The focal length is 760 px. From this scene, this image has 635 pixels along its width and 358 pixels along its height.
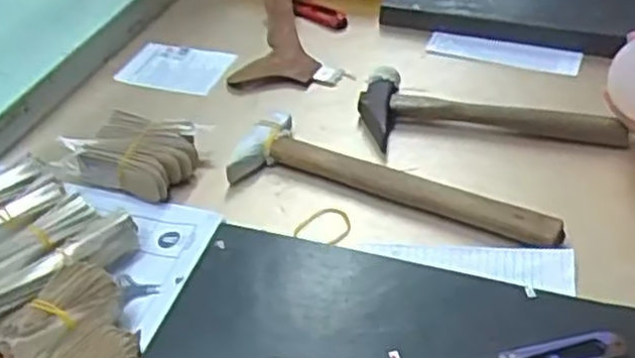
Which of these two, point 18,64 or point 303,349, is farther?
point 18,64

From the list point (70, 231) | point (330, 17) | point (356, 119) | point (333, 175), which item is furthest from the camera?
point (330, 17)

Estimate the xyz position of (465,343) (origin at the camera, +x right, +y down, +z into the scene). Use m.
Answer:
(0.084, 0.094, 0.432)

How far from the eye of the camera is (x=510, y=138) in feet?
2.03

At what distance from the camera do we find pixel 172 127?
58.5 centimetres

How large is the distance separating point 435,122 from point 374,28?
0.16 m

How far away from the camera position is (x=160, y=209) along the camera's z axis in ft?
1.84

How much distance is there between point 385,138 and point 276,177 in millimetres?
90

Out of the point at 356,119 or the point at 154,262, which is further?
the point at 356,119

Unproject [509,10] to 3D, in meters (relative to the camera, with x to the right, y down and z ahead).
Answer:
(0.189, -0.165, 0.742)

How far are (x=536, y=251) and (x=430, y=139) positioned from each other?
14.8cm

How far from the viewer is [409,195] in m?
0.56

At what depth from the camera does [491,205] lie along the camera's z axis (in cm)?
53.5

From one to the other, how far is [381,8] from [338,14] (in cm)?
4.7

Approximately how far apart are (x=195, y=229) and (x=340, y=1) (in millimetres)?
360

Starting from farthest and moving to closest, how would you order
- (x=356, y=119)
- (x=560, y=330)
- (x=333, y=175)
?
1. (x=356, y=119)
2. (x=333, y=175)
3. (x=560, y=330)

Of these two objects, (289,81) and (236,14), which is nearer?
(289,81)

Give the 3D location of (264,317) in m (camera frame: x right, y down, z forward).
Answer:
(-0.032, 0.084, 0.459)

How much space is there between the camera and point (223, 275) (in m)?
0.49

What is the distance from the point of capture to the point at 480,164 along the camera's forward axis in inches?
23.47

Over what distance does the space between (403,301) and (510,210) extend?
0.381 ft

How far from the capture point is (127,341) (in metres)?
0.44

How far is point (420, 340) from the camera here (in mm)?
437
